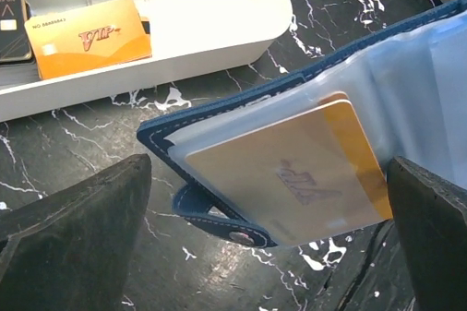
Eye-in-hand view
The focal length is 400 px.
Moving the card holder near (436, 77) over to the orange-yellow card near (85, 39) requires a horizontal shift in the frame to the left.
Pushing the orange-yellow card to the card holder near (436, 77) moves it, in depth from the camera, closer
